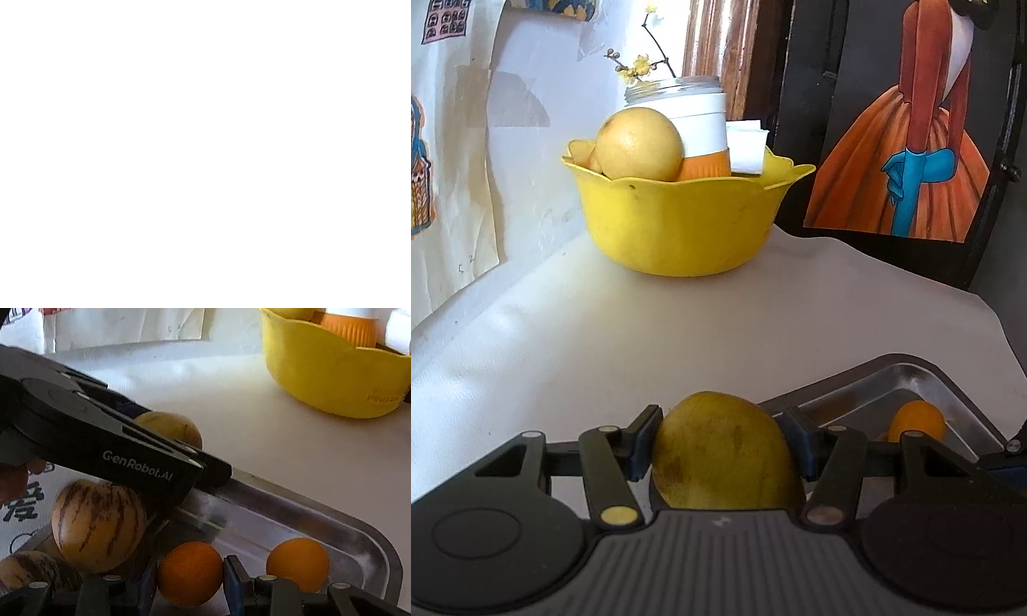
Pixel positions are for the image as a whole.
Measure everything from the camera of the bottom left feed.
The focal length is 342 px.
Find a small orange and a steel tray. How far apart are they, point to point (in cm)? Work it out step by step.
Small orange: at (189, 573), depth ~ 13.3 cm
Steel tray: at (373, 546), depth ~ 18.8 cm
Gap in the image plane ~ 11.5 cm
Depth gap = 18.8 - 13.3 = 5.5 cm
Distance = sqrt(gap in the image plane**2 + depth gap**2) = sqrt(11.5**2 + 5.5**2) = 12.7 cm
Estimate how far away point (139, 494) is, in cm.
17.8
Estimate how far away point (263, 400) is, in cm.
33.8
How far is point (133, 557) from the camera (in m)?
0.20
